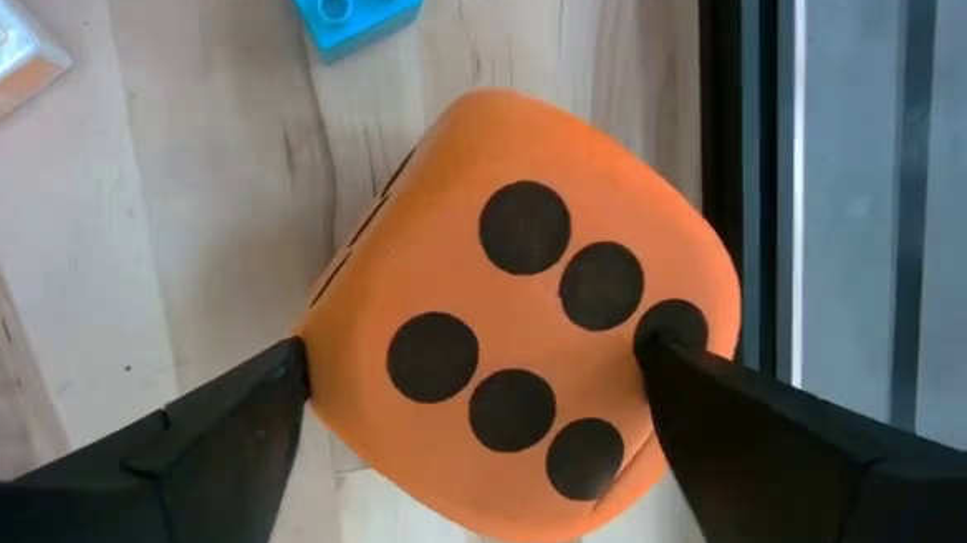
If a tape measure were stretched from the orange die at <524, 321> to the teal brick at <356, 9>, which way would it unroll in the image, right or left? left
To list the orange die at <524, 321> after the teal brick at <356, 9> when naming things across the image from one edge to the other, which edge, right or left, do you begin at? left
